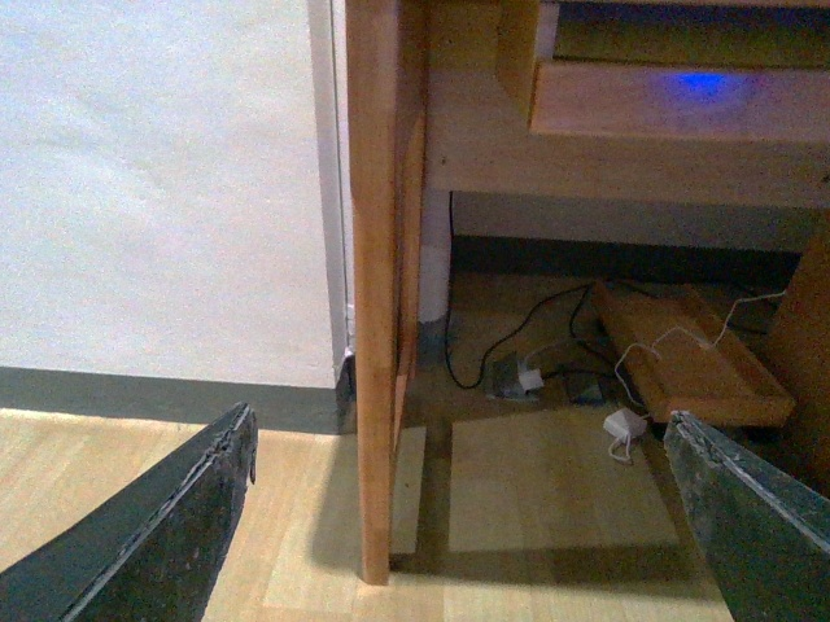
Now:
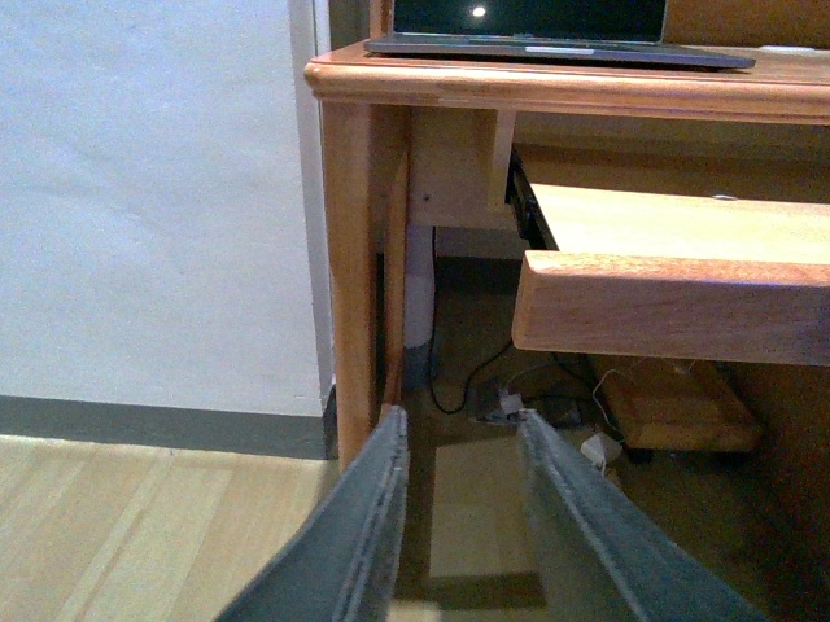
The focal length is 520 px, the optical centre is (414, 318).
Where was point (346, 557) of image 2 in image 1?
on the gripper
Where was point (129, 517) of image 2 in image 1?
hidden
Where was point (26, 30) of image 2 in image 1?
out of view
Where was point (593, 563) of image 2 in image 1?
on the gripper
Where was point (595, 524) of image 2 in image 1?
on the gripper
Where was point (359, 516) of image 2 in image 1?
on the gripper
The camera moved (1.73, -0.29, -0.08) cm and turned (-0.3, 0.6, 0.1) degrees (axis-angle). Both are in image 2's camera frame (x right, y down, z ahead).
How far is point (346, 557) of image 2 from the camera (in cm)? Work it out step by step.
Same point in image 1: it moves with the camera, so can't triangulate
Estimated depth: about 6.3 cm
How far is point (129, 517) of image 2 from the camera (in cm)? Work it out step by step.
Same point in image 1: hidden, so can't triangulate
Estimated depth: about 90.0 cm
